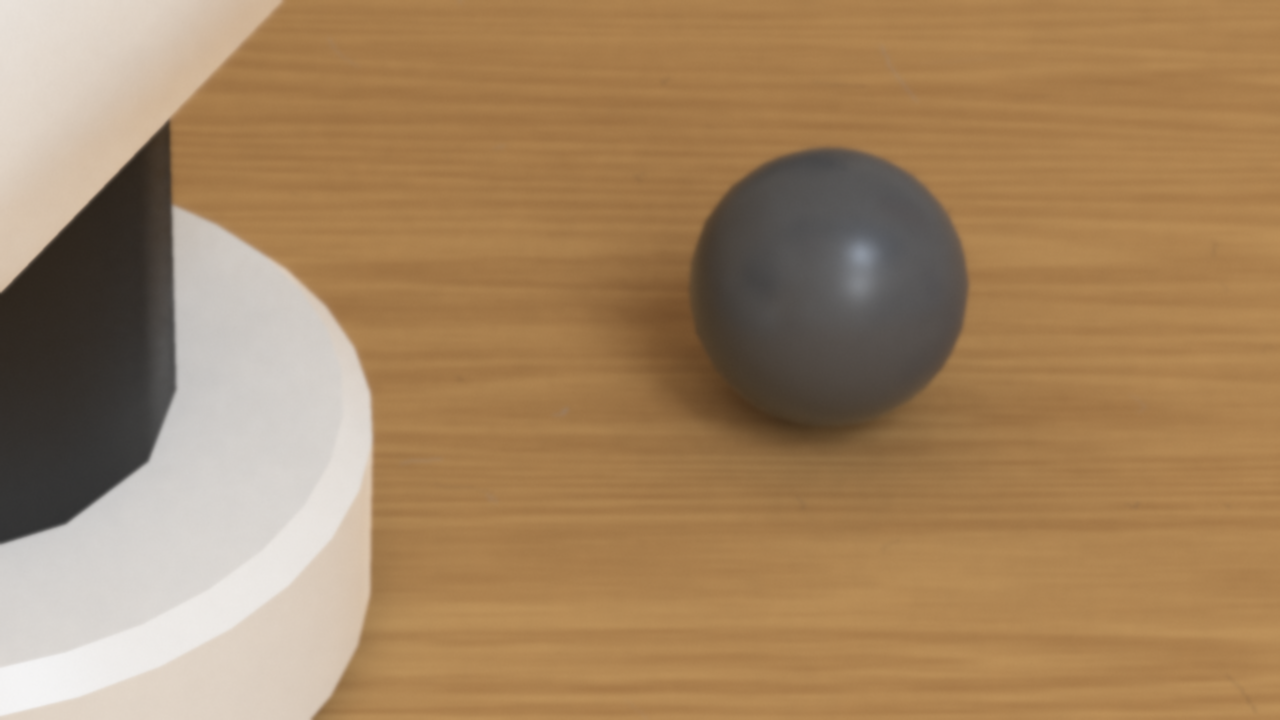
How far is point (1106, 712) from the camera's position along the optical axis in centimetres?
48.5

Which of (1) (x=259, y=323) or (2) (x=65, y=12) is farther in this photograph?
(1) (x=259, y=323)

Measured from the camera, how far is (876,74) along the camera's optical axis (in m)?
0.631

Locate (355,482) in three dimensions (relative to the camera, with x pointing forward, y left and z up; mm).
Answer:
(467, 38, -16)

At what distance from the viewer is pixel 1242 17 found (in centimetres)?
65.7

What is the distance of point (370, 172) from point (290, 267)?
0.033 m

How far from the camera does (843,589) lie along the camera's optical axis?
0.505m

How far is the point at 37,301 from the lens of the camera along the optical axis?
42.9 centimetres

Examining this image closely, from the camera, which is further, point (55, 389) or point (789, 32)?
point (789, 32)

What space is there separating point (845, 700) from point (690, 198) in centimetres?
13.3

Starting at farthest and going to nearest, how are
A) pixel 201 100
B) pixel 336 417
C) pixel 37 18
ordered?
pixel 201 100
pixel 336 417
pixel 37 18

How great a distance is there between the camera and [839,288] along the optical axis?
51.0 cm

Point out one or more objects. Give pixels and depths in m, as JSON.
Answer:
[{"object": "ball", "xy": [828, 286], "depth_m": 0.510}]

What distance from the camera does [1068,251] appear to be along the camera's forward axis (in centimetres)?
58.5

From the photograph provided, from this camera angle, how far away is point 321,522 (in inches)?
18.01

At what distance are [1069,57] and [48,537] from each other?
0.851 feet

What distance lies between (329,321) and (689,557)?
0.063 m

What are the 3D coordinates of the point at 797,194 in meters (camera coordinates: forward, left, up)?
(0.516, -0.023, 0.025)
